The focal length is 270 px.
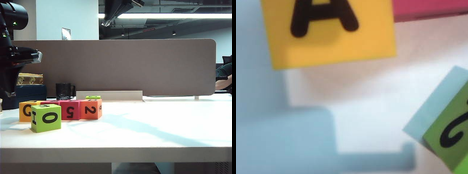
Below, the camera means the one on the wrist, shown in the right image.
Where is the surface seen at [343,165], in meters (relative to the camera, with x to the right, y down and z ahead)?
(-0.005, 0.049, 0.170)

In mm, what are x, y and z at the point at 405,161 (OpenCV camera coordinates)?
(34, 47, 170)

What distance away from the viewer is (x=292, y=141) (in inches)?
6.61

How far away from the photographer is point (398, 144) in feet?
0.551

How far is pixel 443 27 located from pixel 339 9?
77 millimetres

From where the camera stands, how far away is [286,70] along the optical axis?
0.162 metres

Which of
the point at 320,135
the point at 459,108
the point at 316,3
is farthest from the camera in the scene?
the point at 320,135

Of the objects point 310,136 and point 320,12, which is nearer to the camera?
point 320,12

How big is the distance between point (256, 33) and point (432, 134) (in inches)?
4.58

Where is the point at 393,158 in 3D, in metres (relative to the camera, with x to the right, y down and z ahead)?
(0.026, 0.045, 0.169)

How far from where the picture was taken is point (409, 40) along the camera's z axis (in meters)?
0.159

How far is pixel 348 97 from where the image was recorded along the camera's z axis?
0.164 m

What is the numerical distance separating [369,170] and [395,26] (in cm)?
9.0

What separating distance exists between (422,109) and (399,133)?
0.81 inches

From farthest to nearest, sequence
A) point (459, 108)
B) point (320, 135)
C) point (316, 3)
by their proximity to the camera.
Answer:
point (320, 135) > point (459, 108) > point (316, 3)

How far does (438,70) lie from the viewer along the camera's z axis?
161 millimetres

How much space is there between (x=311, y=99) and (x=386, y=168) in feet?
0.210

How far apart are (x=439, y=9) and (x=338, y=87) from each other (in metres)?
0.077

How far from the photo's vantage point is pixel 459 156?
120mm

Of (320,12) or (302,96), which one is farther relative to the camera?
(302,96)

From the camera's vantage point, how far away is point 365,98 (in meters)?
0.164

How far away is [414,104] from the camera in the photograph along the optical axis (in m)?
0.164

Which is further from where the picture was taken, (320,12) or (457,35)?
(457,35)
